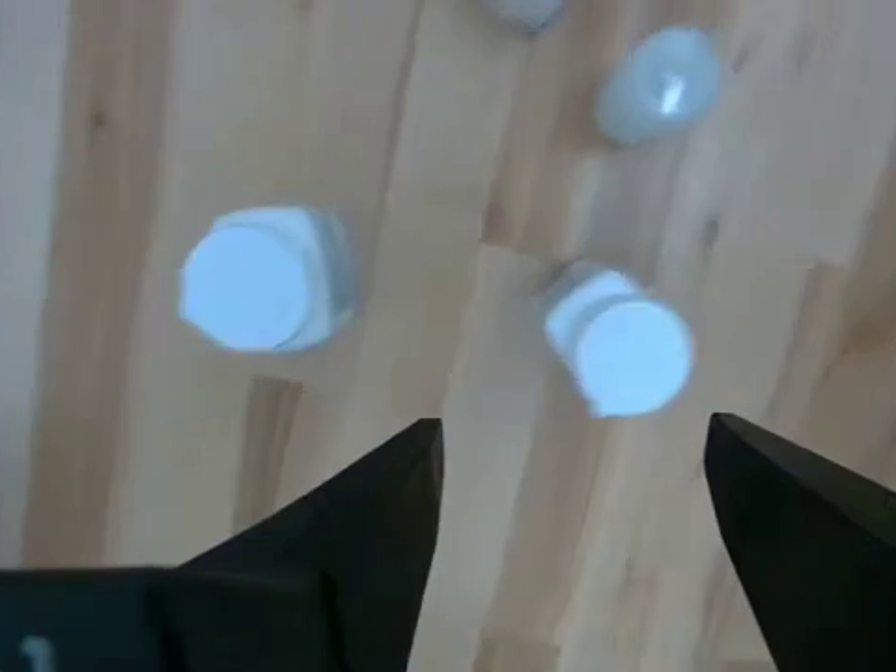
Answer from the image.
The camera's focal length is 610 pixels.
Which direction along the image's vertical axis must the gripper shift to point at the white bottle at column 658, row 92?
Up.
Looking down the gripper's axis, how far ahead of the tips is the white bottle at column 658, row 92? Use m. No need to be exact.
0.13 metres.
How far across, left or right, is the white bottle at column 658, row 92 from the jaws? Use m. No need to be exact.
Right: 0.04 metres.
